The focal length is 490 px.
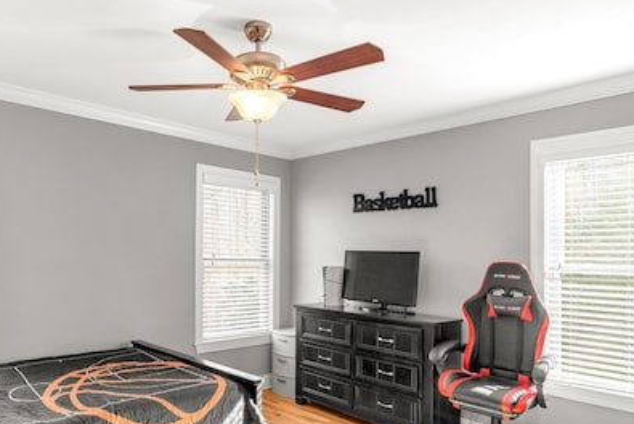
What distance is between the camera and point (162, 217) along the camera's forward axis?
13.7ft

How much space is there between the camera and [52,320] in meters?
3.37

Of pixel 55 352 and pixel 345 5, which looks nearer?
pixel 345 5

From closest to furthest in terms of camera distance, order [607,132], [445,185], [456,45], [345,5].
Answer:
[345,5] → [456,45] → [607,132] → [445,185]

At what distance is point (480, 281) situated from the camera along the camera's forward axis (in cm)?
406

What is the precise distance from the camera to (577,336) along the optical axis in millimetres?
3620

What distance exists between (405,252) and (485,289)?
2.71ft

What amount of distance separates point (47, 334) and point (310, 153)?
312 centimetres

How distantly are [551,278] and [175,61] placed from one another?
9.76 feet

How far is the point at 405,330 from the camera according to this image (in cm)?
386

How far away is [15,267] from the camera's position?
3.20m

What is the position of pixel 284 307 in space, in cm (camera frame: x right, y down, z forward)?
(-37, 105, 530)

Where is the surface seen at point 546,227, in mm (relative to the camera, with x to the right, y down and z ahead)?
(1610, 125, 3783)

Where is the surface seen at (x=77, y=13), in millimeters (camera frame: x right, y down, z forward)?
(-1156, -953, 2287)

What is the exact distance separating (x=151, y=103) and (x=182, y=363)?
6.43ft

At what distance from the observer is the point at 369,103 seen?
3846mm

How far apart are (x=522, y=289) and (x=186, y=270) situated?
268 cm

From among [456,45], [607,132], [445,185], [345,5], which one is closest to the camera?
[345,5]

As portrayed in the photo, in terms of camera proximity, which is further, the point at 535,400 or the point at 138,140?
the point at 138,140

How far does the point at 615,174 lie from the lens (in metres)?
3.55

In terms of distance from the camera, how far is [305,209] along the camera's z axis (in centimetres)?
534

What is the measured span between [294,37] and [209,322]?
284cm

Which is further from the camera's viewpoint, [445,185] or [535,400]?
[445,185]
